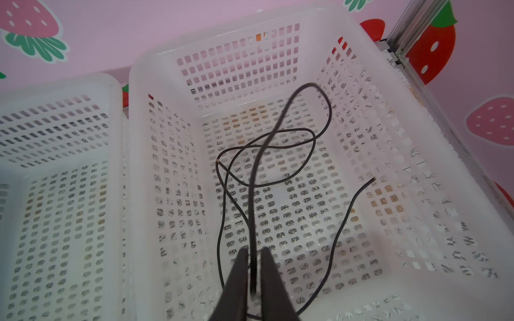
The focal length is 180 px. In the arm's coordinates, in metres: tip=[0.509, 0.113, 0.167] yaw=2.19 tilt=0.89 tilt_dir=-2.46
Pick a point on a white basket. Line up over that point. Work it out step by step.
White basket: at (425, 224)
Where the gripper would land: (260, 249)
Offset right in the image ≈ 0.156 m
Offset up in the image ≈ 0.021 m
Image right, in the arm's axes = (cos(yaw), sin(yaw)) = (cos(2.19), sin(2.19)) = (-0.580, 0.814)
Image up, in the arm's axes = (-sin(yaw), cos(yaw)) = (-0.814, -0.580)
Move = offset right · image right + offset up · image up = 0.156 · (-0.580, 0.814) + 0.021 · (-0.814, -0.580) = (-0.108, 0.115) m
New position = tip + move = (0.509, 0.113) + (-0.108, 0.115) = (0.401, 0.228) m
Distance to move = √((-0.108)² + 0.115²) = 0.158 m
Lined up before moving (within 0.02 m)? 0.158 ≥ 0.02, so no
